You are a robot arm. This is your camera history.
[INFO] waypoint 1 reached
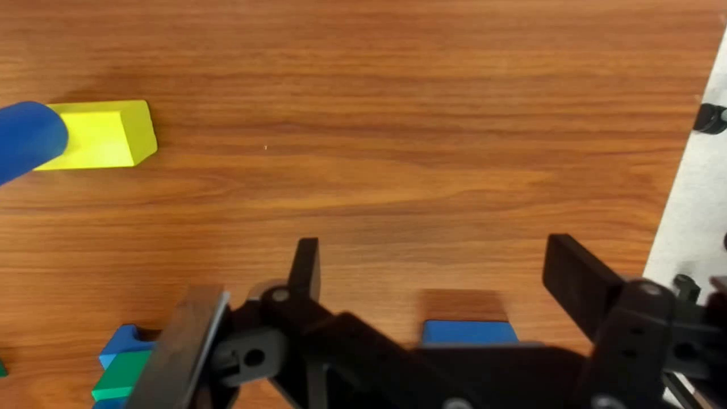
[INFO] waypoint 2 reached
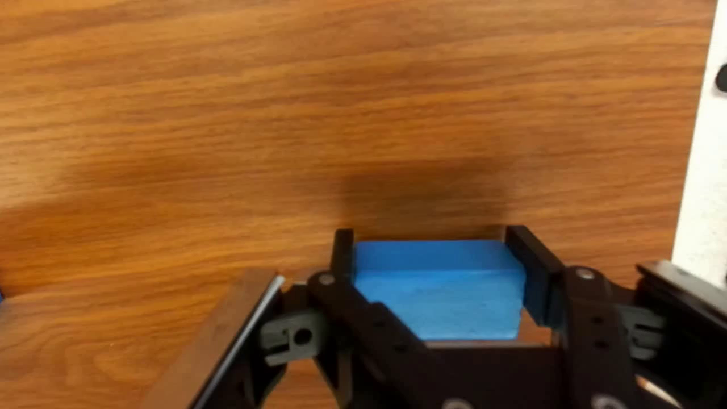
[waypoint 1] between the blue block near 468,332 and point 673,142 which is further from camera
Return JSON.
{"result": "blue block near 468,332"}
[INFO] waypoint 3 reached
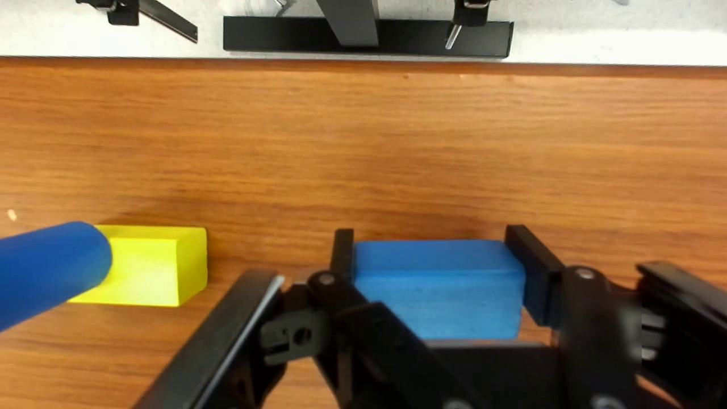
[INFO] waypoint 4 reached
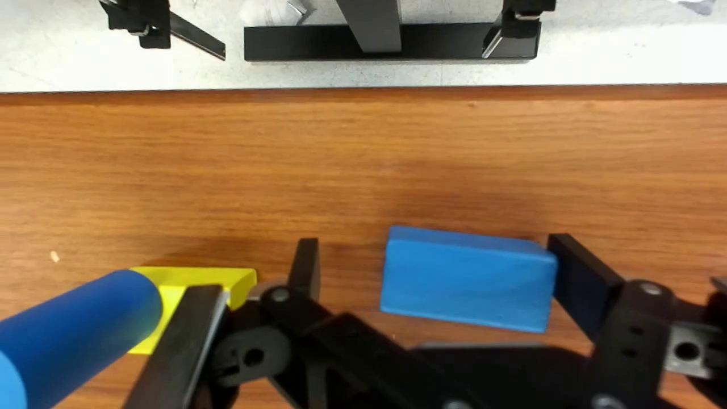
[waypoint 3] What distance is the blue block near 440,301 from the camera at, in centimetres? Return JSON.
{"result_cm": 14.5}
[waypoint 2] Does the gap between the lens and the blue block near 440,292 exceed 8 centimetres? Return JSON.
{"result": true}
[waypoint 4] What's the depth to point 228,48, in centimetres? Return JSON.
{"result_cm": 96.0}
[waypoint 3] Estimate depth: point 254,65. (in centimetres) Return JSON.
{"result_cm": 19.8}
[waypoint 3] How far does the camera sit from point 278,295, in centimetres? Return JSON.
{"result_cm": 11.7}
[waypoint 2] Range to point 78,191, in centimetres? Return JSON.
{"result_cm": 17.4}
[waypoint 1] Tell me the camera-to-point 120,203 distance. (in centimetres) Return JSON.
{"result_cm": 26.1}
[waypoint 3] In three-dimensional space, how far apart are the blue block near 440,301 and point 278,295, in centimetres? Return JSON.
{"result_cm": 5.8}
